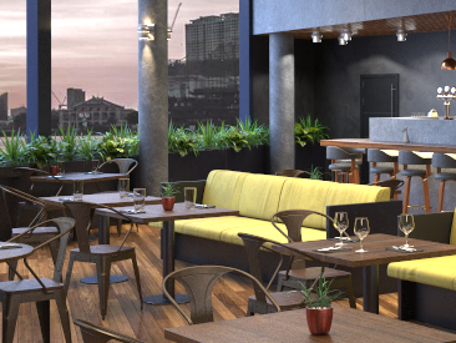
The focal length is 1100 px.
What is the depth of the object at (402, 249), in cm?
690.4
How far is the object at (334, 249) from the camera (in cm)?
690.4
